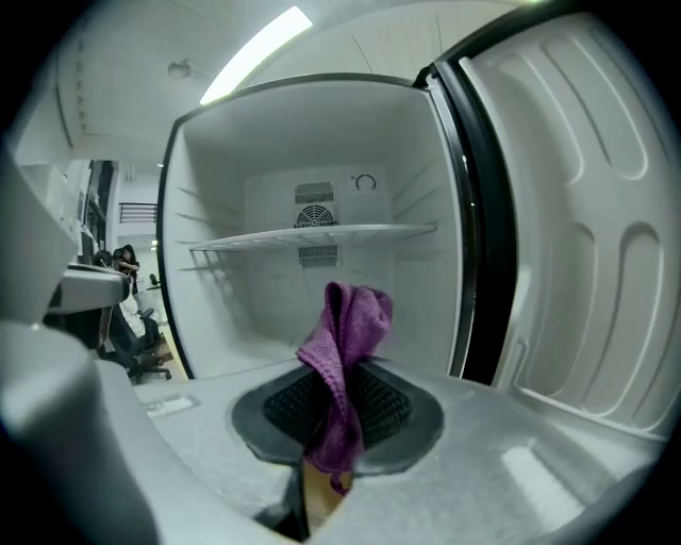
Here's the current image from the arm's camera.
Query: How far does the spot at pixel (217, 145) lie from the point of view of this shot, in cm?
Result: About 19.5 centimeters from the camera.
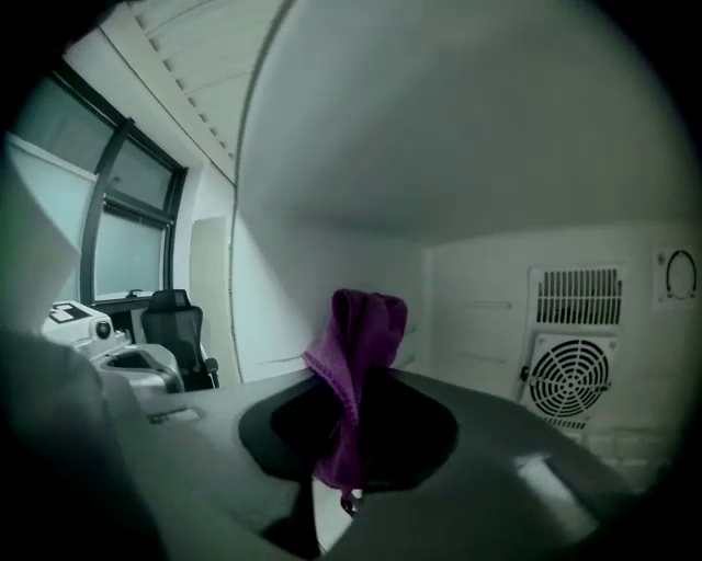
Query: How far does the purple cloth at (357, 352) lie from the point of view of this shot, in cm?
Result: About 9.4 centimeters from the camera.
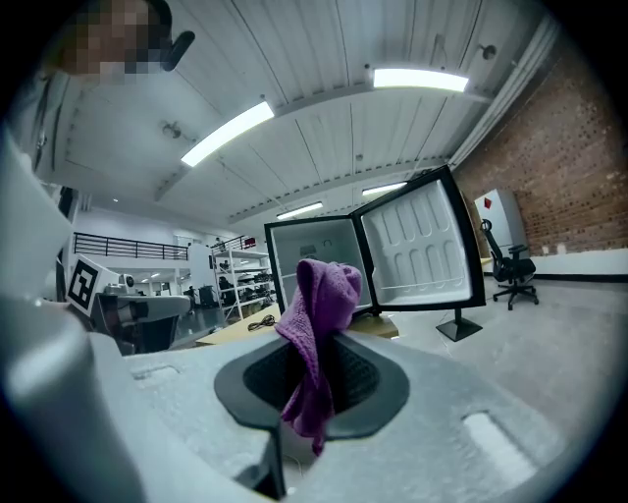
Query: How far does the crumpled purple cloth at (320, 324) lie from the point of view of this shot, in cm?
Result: About 9.3 centimeters from the camera.
